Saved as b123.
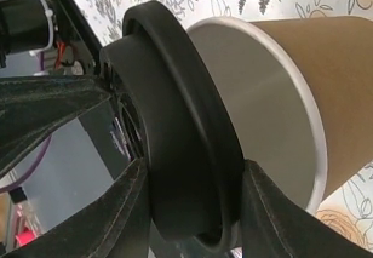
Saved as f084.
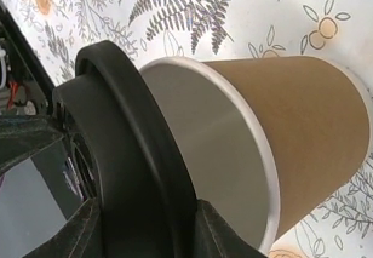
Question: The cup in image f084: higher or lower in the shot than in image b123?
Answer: lower

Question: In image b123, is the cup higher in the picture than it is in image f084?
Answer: yes

